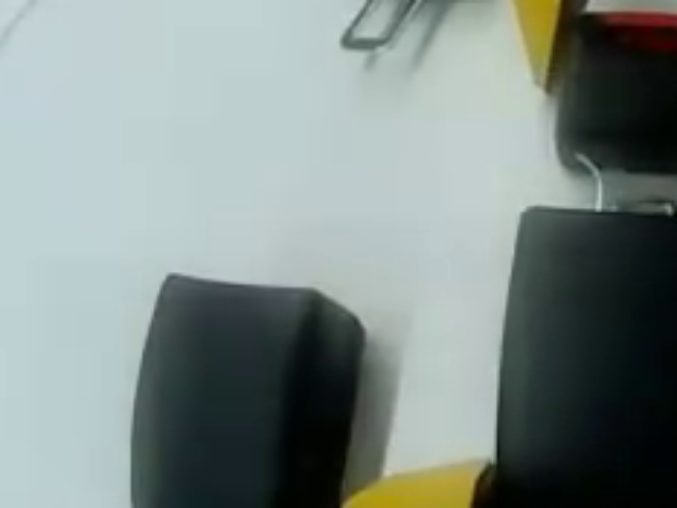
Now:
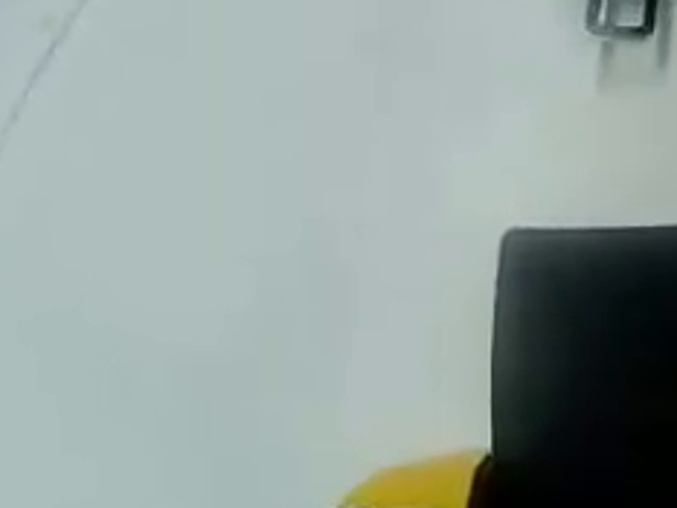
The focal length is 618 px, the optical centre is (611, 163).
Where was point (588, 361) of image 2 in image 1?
[195, 367]
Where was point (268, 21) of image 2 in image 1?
[133, 45]
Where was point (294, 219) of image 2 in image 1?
[104, 222]
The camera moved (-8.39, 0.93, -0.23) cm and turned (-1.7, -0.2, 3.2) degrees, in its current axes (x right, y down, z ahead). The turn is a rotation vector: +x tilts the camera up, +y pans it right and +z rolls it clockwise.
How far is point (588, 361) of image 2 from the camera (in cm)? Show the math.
Same point in image 1: (195, 367)
Lens distortion: too large to triangulate
Estimated depth ≈ 11.1 cm
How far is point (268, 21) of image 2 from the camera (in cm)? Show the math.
Same point in image 1: (133, 45)
Lens distortion: too large to triangulate
Estimated depth ≈ 22.4 cm
